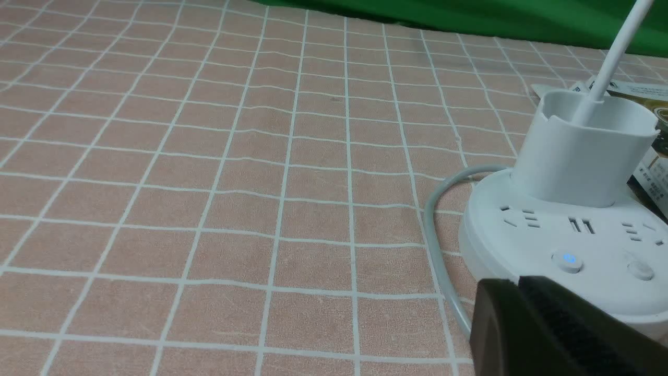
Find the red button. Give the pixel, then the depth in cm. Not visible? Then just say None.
None
